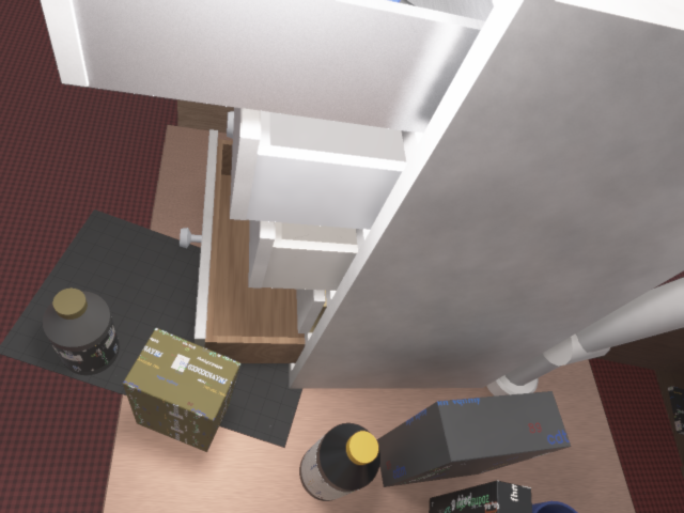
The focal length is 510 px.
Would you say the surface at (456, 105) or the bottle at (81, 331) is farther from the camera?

The bottle at (81, 331).

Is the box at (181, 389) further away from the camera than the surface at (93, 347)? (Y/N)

N.

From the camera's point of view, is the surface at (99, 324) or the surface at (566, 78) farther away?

The surface at (99, 324).

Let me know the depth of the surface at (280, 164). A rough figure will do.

Roughly 329 millimeters.

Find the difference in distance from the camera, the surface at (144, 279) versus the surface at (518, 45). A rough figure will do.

Roughly 476 millimeters.

